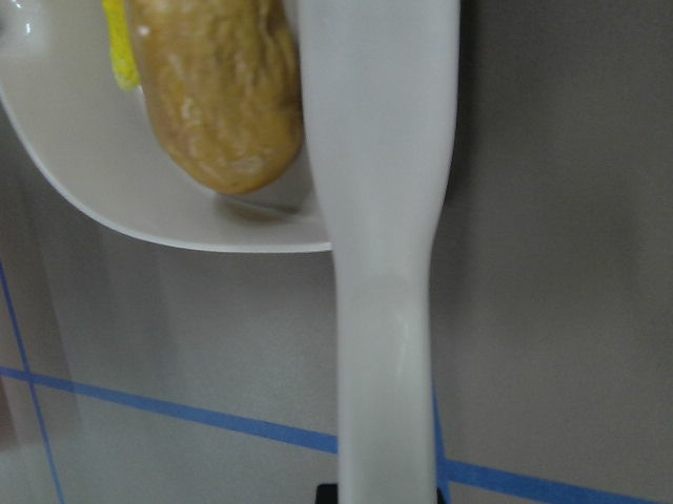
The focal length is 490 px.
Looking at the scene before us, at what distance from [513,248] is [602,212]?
0.030 meters

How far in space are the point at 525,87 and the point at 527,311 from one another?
7.7 centimetres

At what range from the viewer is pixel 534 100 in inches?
6.27

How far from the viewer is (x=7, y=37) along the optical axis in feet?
0.764

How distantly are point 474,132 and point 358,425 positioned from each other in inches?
4.30

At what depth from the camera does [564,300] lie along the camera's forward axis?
167mm

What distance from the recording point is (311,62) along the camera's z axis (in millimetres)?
127

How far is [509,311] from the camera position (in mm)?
179

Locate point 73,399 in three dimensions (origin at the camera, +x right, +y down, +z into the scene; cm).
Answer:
(-21.7, 12.3, 39.8)

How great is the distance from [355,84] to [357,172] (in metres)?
0.022

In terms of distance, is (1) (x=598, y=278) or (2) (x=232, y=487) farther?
(2) (x=232, y=487)

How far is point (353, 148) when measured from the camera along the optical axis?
0.122 meters

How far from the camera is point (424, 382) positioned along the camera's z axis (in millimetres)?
118

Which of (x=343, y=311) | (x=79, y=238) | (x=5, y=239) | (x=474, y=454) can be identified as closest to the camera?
(x=343, y=311)

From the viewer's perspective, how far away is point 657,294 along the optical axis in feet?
0.495

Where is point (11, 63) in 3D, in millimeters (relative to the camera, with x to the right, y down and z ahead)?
(-156, -89, 230)

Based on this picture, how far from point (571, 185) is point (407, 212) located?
7.0 cm

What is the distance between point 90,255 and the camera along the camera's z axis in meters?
0.336

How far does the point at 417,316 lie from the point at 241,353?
0.170m

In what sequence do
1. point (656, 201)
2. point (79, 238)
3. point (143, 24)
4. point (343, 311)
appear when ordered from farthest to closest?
point (79, 238) > point (143, 24) > point (656, 201) > point (343, 311)

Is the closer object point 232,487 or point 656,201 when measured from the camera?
point 656,201

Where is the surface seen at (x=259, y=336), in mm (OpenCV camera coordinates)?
(-42, 46, 257)

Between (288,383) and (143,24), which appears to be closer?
(143,24)
